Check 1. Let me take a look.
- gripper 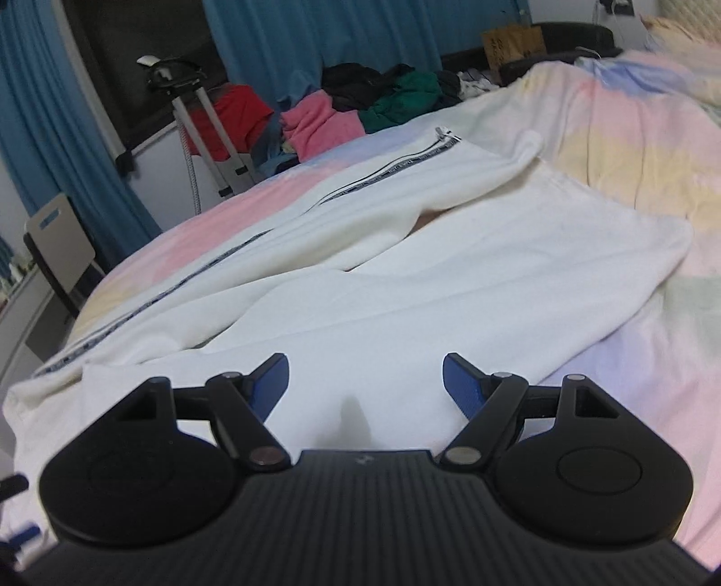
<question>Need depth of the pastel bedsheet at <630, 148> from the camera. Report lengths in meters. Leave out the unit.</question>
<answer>0.348</answer>
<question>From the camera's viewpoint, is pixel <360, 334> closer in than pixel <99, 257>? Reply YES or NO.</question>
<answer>YES</answer>
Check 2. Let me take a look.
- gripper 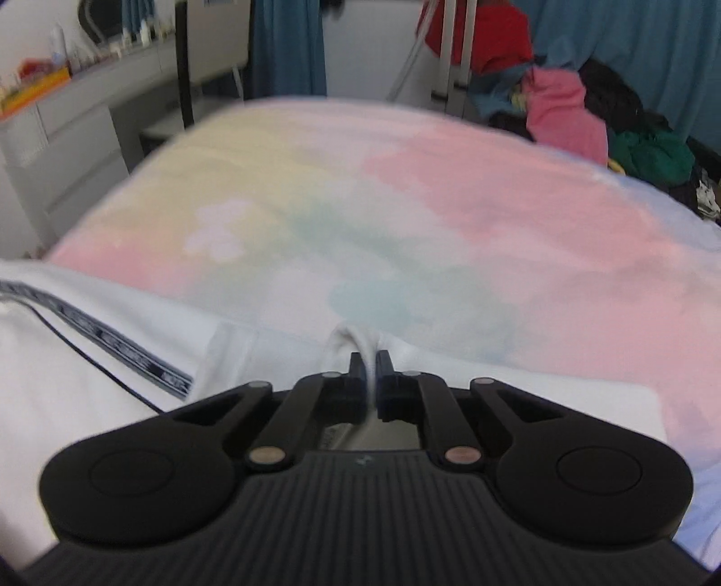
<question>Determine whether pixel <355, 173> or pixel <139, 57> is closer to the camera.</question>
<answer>pixel <355, 173></answer>
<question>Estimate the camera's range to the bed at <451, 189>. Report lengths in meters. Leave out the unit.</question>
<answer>0.339</answer>
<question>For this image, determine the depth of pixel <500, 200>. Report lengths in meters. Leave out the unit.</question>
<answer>0.329</answer>
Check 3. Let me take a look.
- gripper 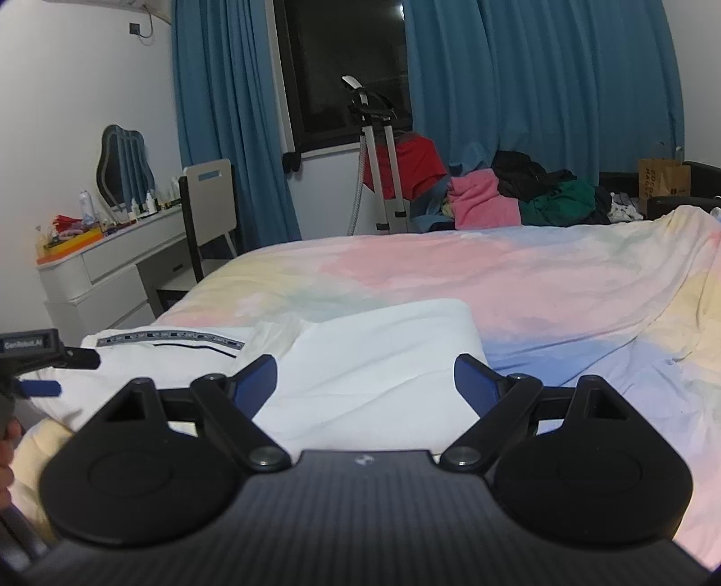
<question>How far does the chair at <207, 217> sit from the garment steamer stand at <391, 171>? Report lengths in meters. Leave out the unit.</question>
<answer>0.903</answer>
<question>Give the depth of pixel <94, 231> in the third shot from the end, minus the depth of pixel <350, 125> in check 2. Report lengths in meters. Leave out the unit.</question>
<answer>1.056</answer>
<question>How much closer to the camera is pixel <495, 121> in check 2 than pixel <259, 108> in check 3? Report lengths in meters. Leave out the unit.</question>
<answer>0.754</answer>
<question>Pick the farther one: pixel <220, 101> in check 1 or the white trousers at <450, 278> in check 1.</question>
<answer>pixel <220, 101> in check 1</answer>
